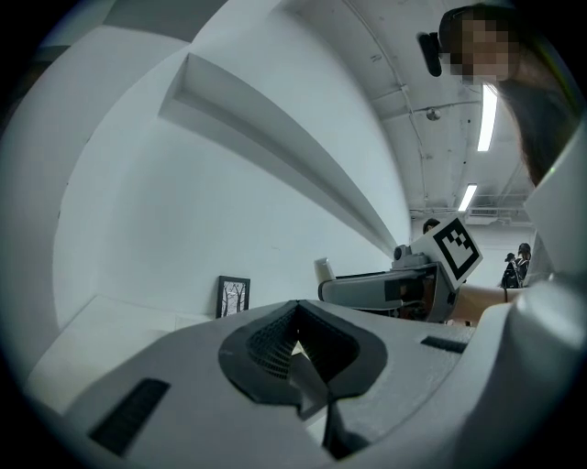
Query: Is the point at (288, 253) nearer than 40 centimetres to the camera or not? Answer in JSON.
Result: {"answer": false}
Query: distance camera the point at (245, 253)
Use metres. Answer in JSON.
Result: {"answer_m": 0.485}
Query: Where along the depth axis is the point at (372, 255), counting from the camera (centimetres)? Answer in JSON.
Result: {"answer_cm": 144.1}
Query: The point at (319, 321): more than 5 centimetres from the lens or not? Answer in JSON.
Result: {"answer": true}
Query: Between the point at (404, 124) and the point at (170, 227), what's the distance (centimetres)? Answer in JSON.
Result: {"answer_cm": 291.9}
